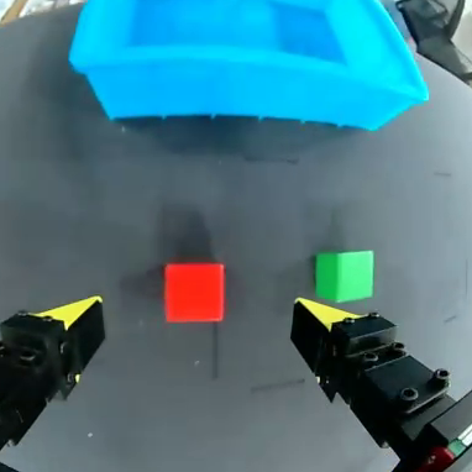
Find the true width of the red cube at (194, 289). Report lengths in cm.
around 3.1 cm
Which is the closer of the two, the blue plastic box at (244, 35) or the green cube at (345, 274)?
the green cube
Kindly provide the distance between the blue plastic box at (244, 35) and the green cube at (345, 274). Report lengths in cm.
around 20.6 cm
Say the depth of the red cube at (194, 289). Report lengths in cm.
around 12.9 cm
